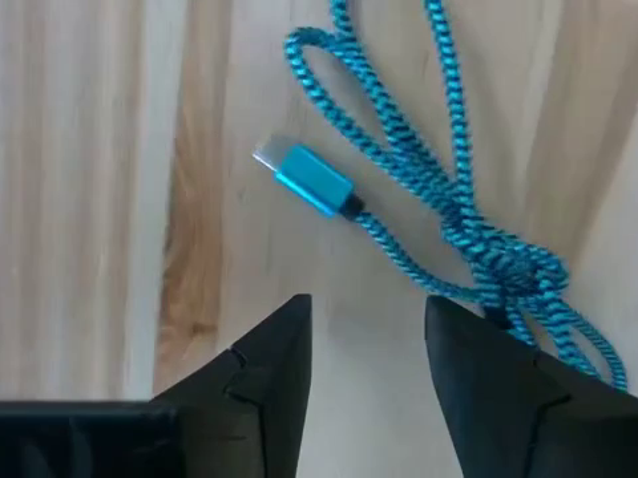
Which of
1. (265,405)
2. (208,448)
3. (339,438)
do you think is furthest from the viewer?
(339,438)

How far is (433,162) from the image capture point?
0.357 feet

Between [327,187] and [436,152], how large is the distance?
0.108ft

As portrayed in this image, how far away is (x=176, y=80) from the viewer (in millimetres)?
103

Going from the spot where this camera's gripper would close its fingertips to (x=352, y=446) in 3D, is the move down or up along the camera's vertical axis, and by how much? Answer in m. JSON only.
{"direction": "down", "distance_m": 0.041}

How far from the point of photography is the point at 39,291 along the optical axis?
4.18 inches

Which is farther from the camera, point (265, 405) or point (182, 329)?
point (182, 329)

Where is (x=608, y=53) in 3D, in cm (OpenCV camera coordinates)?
(8.1, -5.2, 11.8)

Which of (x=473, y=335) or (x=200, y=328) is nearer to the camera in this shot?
(x=473, y=335)

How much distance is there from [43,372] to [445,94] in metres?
0.126

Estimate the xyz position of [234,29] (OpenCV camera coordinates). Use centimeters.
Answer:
(-2.0, -5.0, 10.3)

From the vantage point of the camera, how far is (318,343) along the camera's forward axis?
11.9cm

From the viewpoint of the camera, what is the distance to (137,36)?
0.100 metres

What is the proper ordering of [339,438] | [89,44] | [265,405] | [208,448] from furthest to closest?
1. [339,438]
2. [89,44]
3. [265,405]
4. [208,448]

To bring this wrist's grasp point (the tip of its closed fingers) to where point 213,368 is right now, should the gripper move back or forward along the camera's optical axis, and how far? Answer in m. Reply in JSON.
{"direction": "back", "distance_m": 0.042}

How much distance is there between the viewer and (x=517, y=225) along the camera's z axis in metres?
0.122

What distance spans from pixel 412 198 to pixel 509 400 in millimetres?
64

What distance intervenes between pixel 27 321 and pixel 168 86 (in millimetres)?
68

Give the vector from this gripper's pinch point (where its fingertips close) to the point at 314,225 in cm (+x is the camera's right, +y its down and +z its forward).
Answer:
(-1.3, -2.4, 0.4)

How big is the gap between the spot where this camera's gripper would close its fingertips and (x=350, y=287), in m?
0.011

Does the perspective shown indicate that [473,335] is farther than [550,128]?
No

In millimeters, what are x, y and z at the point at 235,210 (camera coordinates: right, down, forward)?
(-21, -7, 110)

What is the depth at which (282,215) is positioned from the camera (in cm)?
11.2

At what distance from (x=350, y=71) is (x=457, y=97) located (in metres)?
0.028

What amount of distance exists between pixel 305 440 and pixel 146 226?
0.074m

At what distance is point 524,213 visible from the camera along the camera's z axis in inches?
4.80

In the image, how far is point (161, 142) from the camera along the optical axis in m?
0.105
